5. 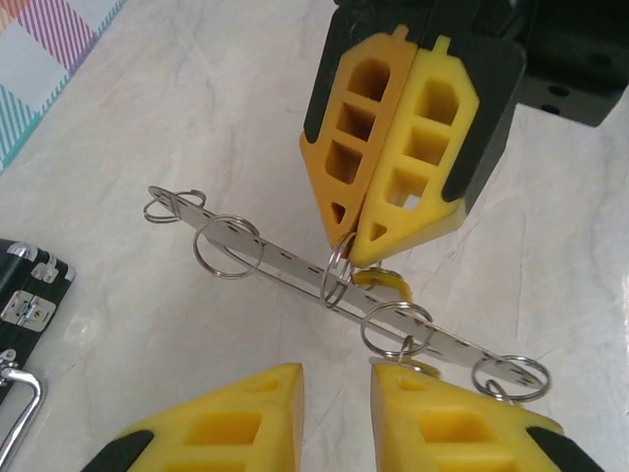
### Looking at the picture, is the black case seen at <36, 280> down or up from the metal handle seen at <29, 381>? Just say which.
up

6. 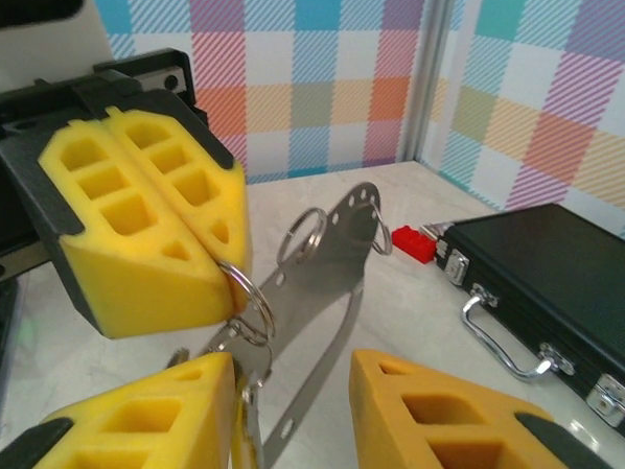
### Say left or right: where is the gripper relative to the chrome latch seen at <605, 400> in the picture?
left

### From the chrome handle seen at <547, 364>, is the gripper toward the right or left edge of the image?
left

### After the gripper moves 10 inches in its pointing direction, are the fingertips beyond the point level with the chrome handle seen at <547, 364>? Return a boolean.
True

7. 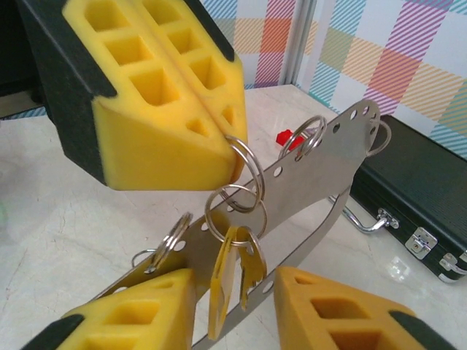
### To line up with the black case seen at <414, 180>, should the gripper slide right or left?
right

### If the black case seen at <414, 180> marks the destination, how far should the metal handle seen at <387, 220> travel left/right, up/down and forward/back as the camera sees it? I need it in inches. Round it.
2 right, 2 up, 1 forward

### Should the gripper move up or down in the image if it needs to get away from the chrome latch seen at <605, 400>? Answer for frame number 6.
up

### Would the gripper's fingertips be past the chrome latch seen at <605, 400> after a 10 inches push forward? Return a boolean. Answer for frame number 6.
True

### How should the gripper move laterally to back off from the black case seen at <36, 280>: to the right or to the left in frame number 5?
right

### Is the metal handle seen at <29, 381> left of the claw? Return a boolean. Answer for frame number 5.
True

